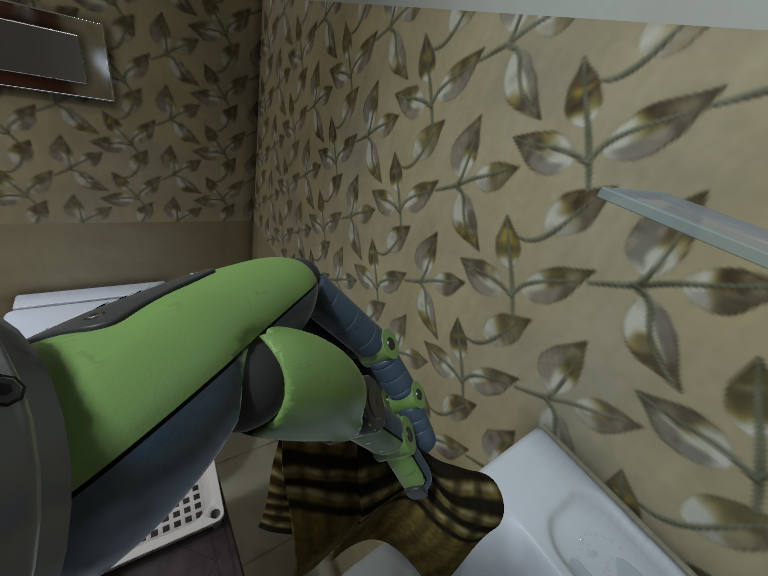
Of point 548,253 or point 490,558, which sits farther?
point 548,253

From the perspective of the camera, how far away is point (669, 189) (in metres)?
0.249

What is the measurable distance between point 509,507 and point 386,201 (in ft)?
1.367

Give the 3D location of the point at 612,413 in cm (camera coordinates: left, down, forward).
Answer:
(-20.3, 11.2, 30.0)

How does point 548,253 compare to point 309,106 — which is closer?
point 548,253

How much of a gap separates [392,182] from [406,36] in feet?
0.611

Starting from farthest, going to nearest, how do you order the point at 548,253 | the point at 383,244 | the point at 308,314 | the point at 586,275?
the point at 383,244 → the point at 548,253 → the point at 586,275 → the point at 308,314

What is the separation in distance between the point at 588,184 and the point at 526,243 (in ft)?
0.250

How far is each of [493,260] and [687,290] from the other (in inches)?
6.69

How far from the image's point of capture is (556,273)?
1.067 feet

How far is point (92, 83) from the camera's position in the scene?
756 millimetres

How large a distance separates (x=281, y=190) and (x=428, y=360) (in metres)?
0.641

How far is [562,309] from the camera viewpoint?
0.325m

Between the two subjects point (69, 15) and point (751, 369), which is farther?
point (69, 15)

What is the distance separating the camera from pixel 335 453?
15.9 centimetres

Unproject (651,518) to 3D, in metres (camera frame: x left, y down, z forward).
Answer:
(-0.226, 0.195, 0.286)

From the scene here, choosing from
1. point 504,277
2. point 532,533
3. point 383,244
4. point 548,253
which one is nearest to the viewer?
point 532,533

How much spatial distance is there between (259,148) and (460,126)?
0.795 m

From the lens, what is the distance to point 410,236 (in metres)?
0.494

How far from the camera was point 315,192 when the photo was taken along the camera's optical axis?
0.733 m

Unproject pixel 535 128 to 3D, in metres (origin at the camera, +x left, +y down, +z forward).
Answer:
(-0.145, -0.153, 0.324)

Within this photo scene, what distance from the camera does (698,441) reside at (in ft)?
0.832

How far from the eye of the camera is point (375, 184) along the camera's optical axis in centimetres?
54.8
